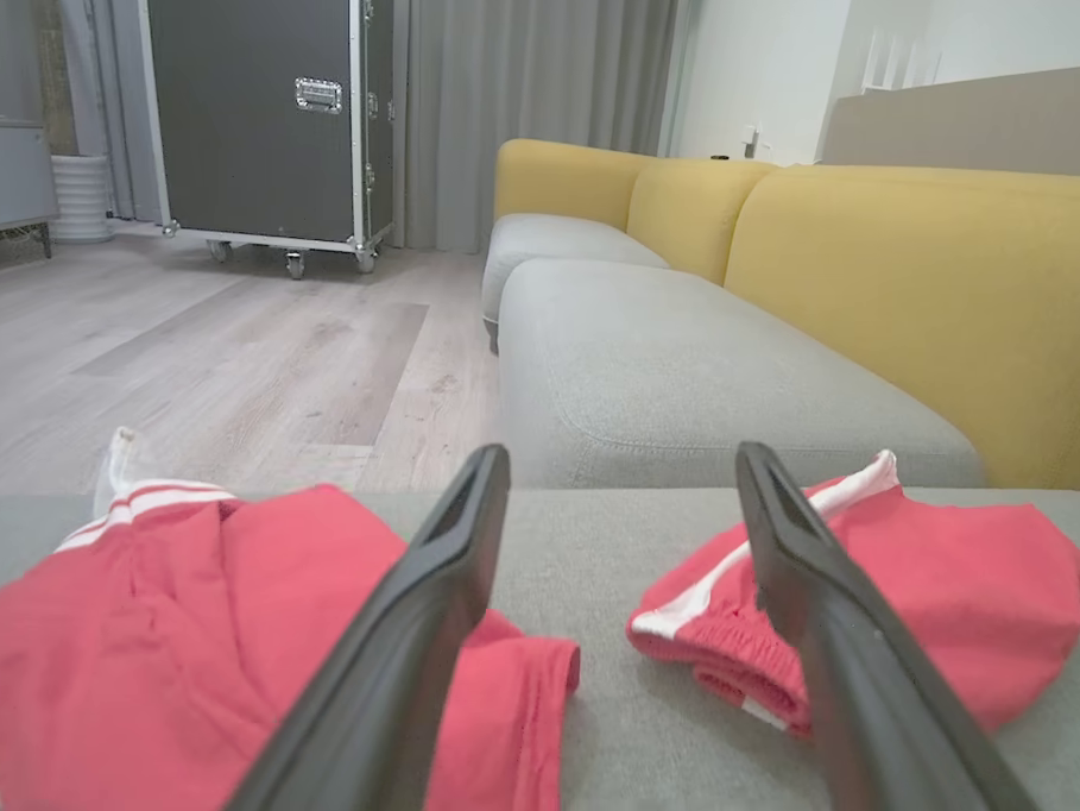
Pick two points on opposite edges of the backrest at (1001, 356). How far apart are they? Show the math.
True size ≈ 42.8 cm
Edge pixels: (988, 473), (1024, 173)
Size in pixels = √((1024 − 988)² + (473 − 173)²) = 302 px
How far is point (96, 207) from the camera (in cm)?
235.0
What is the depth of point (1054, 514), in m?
0.502
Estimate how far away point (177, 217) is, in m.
2.103
